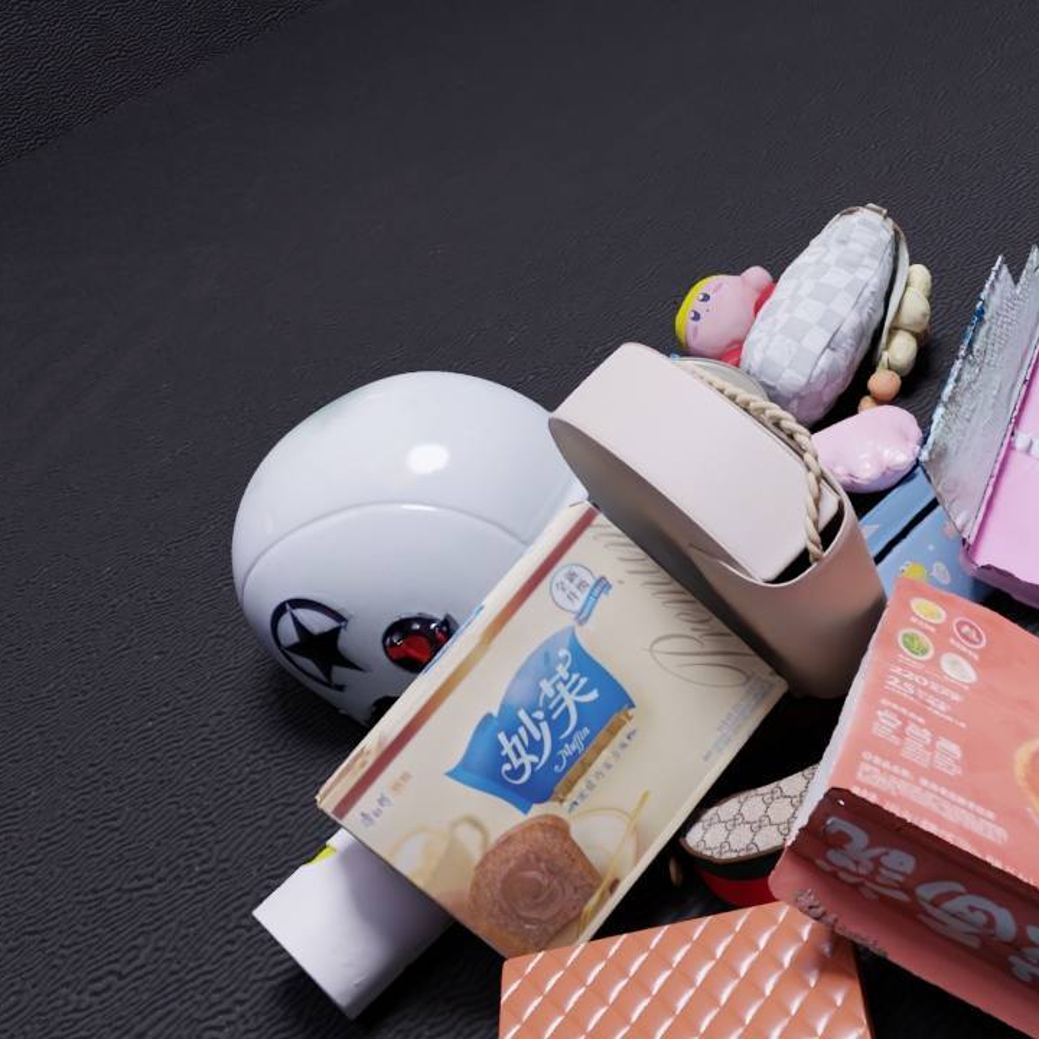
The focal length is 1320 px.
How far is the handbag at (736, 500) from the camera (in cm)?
74.9
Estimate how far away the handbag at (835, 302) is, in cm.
100.0
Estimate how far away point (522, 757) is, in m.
0.675
